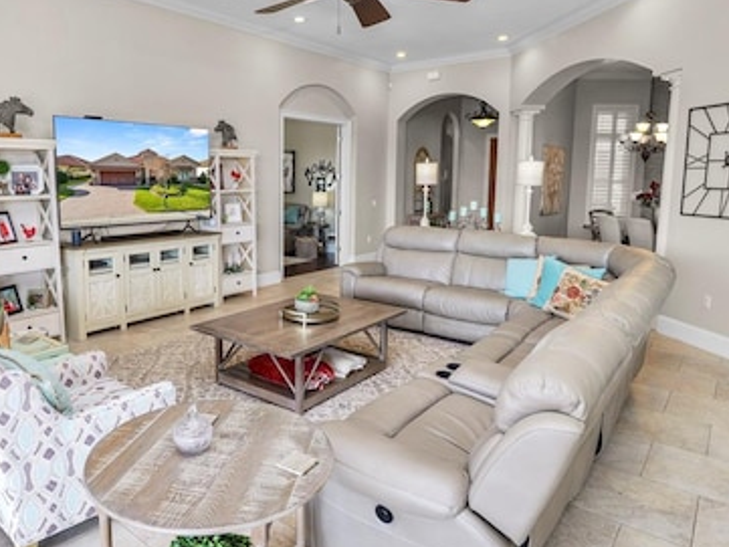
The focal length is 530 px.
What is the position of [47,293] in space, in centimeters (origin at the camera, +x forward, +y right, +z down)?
(446, -289, 18)

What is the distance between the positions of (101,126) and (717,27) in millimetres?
5446

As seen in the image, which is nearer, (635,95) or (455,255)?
(455,255)

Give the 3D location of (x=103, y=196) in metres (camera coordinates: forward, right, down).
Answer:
(4.88, -2.58, -0.76)

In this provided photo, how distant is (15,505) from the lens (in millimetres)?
1890

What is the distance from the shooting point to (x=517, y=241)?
5.31 meters

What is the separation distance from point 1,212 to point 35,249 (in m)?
0.45

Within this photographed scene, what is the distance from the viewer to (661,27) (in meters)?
5.46

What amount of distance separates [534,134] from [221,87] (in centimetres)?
460

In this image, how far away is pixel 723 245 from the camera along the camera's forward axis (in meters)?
5.06

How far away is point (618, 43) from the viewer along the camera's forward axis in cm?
598

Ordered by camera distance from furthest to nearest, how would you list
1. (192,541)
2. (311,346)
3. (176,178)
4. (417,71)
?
(417,71) > (176,178) > (311,346) > (192,541)

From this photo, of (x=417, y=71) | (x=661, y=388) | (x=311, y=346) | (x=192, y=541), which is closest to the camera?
(x=192, y=541)

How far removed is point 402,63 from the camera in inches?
341

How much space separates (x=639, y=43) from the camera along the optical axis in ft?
18.8

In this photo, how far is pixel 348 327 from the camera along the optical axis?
152 inches

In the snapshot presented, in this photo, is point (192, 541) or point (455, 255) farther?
point (455, 255)

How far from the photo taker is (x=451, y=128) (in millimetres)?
11165

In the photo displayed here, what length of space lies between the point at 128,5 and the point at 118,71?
0.67 m

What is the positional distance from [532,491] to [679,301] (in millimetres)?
4576

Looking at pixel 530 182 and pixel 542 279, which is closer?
pixel 542 279

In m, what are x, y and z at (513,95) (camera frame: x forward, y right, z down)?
(7.80, 2.01, -2.52)

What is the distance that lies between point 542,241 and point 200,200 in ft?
11.5
